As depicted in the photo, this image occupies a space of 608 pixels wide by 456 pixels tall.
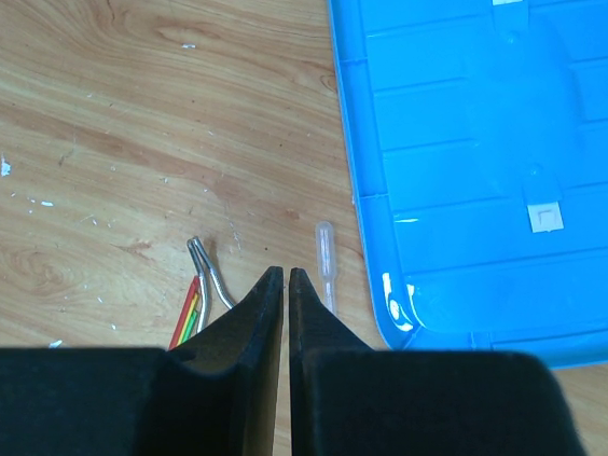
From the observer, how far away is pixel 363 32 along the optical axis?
0.287 m

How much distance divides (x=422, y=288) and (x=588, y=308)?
0.107 m

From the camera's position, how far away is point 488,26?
11.03 inches

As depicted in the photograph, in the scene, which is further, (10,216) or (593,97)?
(10,216)

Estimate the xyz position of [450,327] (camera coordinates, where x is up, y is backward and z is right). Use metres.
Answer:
(-0.065, -0.274, 0.095)

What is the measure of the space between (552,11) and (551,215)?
0.138 metres

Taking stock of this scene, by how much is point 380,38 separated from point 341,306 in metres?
0.186

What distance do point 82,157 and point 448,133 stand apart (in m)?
0.257

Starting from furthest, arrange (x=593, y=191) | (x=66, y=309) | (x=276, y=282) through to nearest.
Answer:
(x=66, y=309) → (x=593, y=191) → (x=276, y=282)

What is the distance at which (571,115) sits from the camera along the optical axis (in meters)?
0.275

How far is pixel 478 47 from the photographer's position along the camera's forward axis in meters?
0.280

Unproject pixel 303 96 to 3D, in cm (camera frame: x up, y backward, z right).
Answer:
(9.3, -29.4, 0.0)

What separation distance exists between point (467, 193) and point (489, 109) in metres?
0.059

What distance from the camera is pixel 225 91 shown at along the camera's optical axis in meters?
0.296

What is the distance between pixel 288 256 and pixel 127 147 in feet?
0.455

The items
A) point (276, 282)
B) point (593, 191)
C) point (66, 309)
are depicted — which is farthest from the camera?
point (66, 309)

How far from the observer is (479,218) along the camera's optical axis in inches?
10.83

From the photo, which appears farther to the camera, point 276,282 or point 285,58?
point 285,58

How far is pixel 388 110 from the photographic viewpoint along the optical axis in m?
0.283

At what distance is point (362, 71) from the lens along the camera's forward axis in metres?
0.286

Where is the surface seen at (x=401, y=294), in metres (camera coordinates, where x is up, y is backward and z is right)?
(-0.044, -0.277, 0.064)

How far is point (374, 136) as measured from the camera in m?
0.283

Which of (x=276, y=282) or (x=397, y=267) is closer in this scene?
(x=276, y=282)
